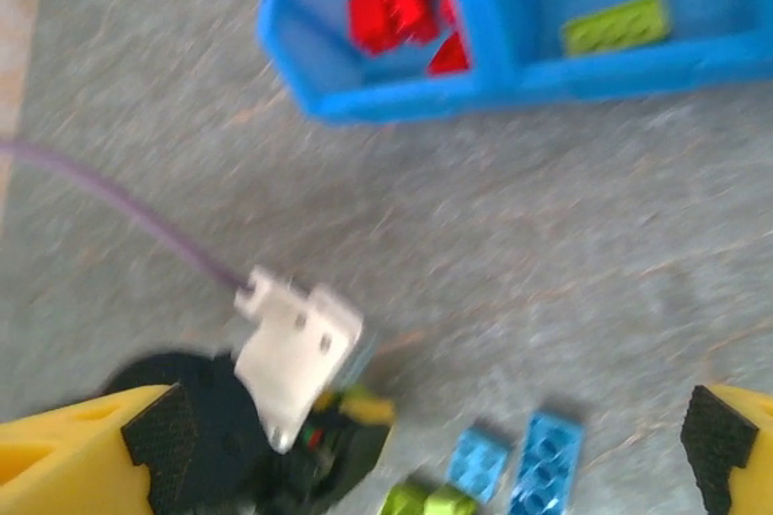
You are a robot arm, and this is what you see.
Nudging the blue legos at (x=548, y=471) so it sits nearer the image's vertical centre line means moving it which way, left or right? left
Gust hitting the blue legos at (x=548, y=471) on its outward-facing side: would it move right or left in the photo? left
